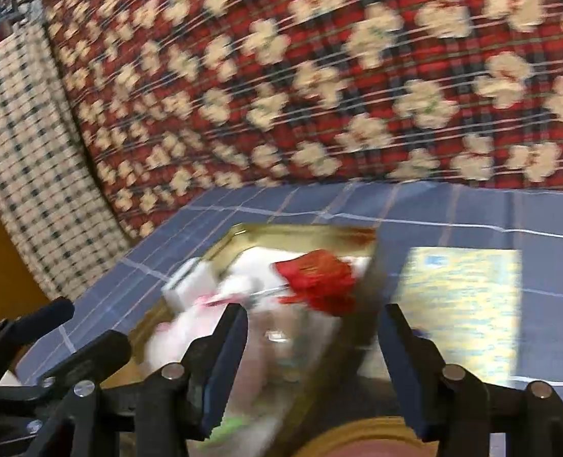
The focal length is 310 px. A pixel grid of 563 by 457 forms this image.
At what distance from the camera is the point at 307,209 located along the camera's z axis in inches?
18.19

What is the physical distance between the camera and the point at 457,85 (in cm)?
30.3

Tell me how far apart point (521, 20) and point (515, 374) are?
35.4 cm

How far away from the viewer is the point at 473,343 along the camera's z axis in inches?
5.90

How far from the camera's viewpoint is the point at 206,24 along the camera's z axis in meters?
0.411

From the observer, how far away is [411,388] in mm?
71

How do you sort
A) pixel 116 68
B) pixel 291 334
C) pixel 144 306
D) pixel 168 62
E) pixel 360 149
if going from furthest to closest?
pixel 116 68
pixel 168 62
pixel 360 149
pixel 144 306
pixel 291 334

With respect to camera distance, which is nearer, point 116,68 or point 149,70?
point 149,70

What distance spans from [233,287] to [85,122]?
854 mm

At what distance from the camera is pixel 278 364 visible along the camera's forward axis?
21.7cm

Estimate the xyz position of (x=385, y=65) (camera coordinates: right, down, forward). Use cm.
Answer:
(12.4, -20.2, 33.2)

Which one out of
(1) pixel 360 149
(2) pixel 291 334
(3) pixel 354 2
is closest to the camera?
(2) pixel 291 334

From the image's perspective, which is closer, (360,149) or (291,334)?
(291,334)

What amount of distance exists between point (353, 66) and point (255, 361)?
35.1cm

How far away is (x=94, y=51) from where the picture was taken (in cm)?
59.9

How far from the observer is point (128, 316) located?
15.21 inches

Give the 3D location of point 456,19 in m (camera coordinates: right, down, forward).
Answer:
(0.188, -0.237, 0.251)

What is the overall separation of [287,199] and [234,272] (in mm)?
179

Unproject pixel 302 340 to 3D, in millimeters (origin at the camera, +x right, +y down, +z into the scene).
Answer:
(16, 91, 244)

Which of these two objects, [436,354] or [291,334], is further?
[291,334]

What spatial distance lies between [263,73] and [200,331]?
368 millimetres

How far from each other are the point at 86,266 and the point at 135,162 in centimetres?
44.3

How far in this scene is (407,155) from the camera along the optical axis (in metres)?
0.403
